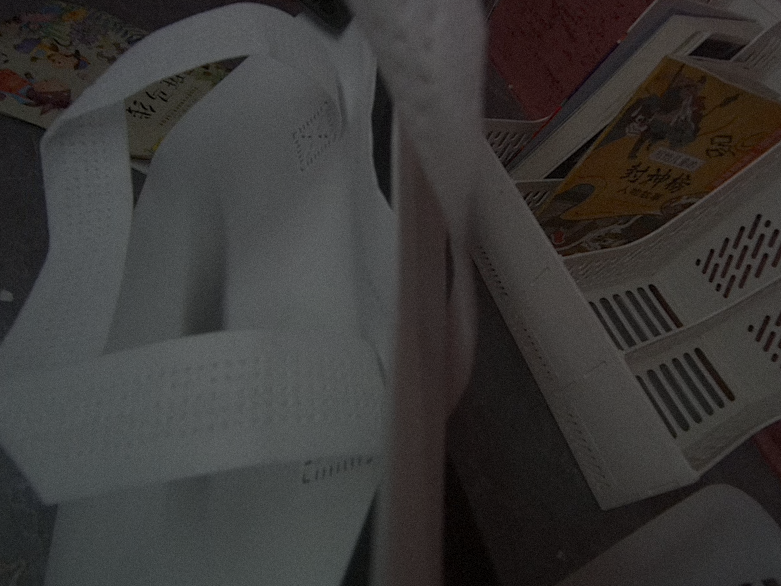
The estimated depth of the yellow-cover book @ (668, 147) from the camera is 36 centimeters.
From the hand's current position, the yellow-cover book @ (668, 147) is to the right.
